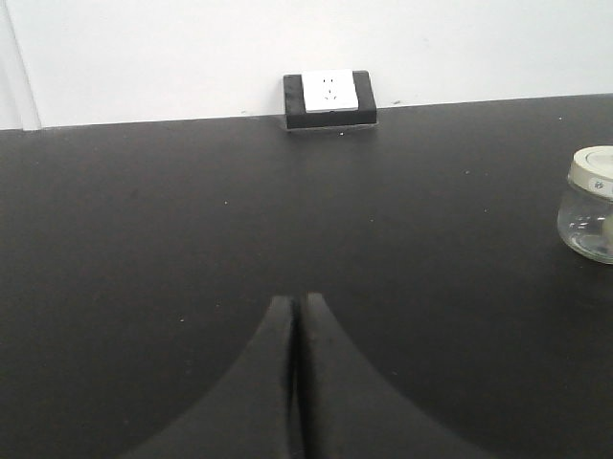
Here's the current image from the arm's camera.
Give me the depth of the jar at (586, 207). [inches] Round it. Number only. 15
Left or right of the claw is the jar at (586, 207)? right
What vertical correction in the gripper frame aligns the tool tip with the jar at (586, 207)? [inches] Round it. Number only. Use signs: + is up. -3
